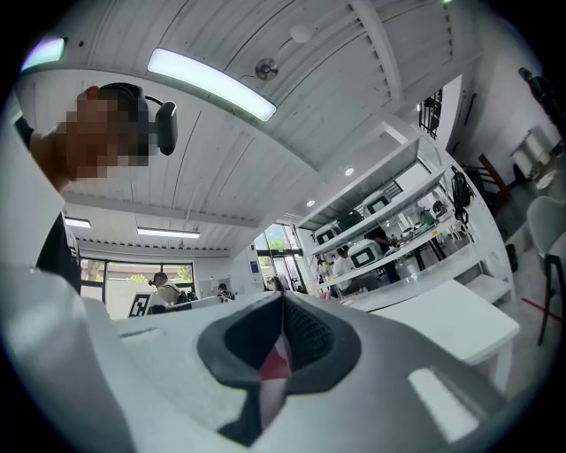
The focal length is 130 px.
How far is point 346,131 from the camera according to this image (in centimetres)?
188.8

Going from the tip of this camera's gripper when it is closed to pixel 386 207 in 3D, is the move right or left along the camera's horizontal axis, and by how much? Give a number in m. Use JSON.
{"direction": "right", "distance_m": 1.028}

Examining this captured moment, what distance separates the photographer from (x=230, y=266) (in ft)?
14.333

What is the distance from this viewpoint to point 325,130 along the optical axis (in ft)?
5.955

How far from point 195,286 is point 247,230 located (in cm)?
230.9

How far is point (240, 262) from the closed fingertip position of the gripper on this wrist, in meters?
5.078

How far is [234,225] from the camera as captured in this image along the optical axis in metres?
3.082

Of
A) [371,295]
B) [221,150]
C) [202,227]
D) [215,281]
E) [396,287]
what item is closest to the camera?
[396,287]

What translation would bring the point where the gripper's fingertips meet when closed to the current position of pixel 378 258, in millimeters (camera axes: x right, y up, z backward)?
(966, -268, -1041)

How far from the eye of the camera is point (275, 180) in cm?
250.0

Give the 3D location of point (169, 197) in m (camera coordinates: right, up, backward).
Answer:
(-2.030, 0.517, -1.944)

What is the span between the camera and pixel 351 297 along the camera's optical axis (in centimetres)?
166.3

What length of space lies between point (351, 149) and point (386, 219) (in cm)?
130.9

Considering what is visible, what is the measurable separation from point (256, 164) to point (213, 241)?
281.9cm

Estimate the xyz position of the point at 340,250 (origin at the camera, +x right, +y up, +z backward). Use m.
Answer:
(1.023, -0.428, -2.226)

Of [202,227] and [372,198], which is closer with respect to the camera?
[372,198]

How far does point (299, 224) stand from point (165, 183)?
223.5 cm

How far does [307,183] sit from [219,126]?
70.51 inches

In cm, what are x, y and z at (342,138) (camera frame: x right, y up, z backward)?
(106.6, 157.1, -201.2)

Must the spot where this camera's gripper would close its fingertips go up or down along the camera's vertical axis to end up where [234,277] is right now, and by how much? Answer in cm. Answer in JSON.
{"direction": "down", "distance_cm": 167.4}

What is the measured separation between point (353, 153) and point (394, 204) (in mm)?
1459

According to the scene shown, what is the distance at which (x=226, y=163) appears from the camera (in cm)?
185.6

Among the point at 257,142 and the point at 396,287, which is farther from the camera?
the point at 257,142

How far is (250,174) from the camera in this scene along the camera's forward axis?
2203 millimetres

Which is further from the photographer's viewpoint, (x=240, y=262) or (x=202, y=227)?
(x=240, y=262)

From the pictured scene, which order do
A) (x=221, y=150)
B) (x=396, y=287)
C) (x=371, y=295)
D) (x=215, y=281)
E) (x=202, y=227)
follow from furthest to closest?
(x=215, y=281)
(x=202, y=227)
(x=221, y=150)
(x=371, y=295)
(x=396, y=287)

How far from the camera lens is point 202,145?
1.476 metres
